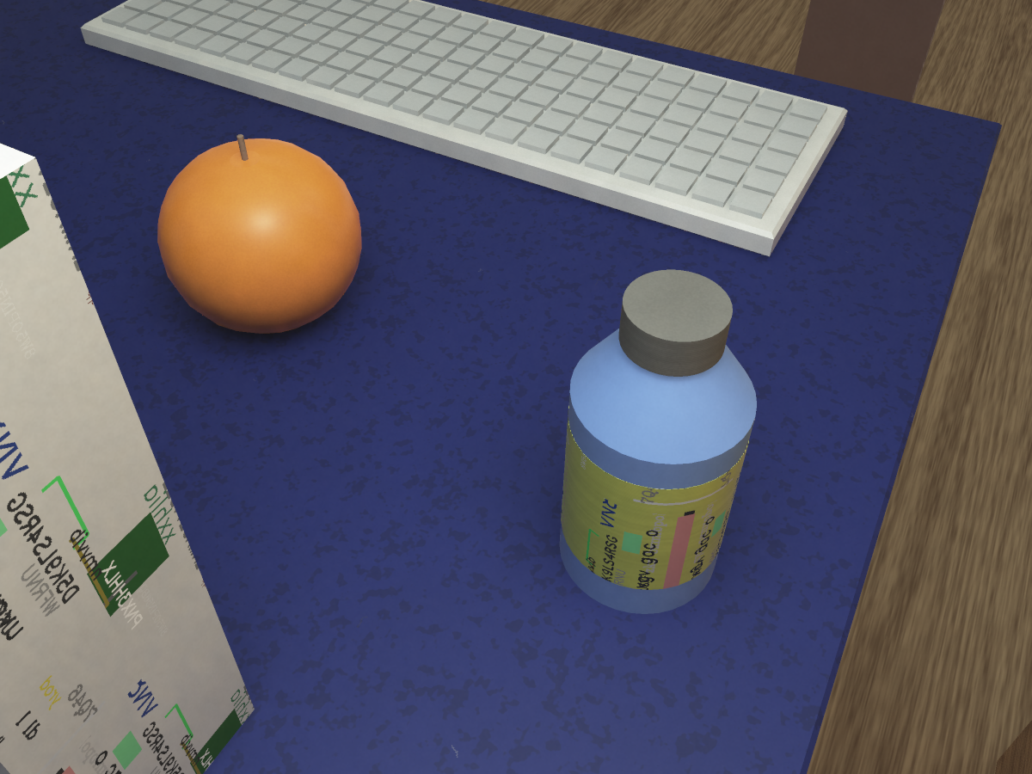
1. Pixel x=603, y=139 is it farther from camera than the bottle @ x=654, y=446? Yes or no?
yes
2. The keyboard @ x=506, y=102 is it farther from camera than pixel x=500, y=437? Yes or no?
yes
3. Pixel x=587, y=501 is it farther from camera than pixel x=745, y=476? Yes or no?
no
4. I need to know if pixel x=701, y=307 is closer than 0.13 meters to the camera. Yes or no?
no
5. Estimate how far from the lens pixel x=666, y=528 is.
0.298 meters
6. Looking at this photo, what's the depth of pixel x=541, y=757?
0.298 meters
